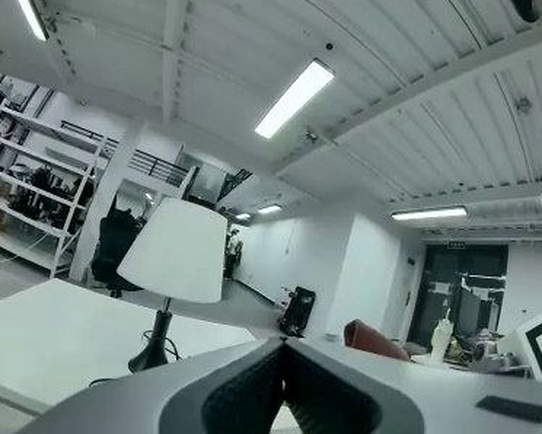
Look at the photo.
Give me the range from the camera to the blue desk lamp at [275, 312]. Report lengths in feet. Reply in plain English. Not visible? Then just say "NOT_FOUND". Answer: NOT_FOUND
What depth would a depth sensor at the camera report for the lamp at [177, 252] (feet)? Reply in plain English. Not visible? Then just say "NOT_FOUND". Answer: I'd say 1.2 feet.
